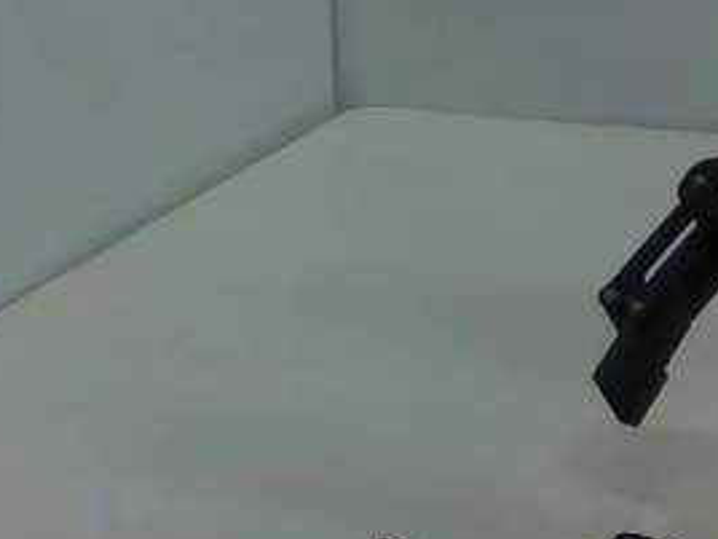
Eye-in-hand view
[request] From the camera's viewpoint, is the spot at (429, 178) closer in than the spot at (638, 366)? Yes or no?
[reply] No
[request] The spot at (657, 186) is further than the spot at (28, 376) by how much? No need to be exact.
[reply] 21 cm
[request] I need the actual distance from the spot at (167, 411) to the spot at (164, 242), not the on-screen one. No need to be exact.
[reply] 20 cm
